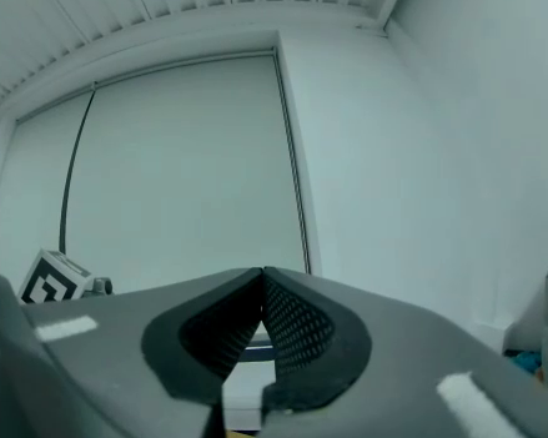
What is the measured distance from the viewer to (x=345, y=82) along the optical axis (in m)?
0.91

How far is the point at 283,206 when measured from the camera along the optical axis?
1.04m

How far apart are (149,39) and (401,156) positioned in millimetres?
2008

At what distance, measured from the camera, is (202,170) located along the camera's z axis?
3.384 ft

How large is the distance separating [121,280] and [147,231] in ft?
1.21

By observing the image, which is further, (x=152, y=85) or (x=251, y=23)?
(x=152, y=85)

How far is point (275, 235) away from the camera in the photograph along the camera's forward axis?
1.03 metres

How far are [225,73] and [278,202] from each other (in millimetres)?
1062

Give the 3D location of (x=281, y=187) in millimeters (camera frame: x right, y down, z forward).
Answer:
(43, -174, 1046)

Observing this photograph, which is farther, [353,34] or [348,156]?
[353,34]

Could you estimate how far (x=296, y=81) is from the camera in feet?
2.93

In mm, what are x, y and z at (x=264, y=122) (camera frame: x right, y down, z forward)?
(-60, -602, 1072)

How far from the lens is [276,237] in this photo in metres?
1.02

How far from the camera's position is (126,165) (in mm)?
1011

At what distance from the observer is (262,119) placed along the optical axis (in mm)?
1074

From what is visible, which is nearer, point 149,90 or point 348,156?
point 348,156

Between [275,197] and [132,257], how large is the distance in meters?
0.93

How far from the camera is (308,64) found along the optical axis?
91.2 centimetres

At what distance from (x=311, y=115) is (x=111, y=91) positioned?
171.6 cm

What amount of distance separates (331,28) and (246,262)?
1.80 m

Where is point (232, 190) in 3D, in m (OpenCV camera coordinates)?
(-0.232, -0.158, 1.032)
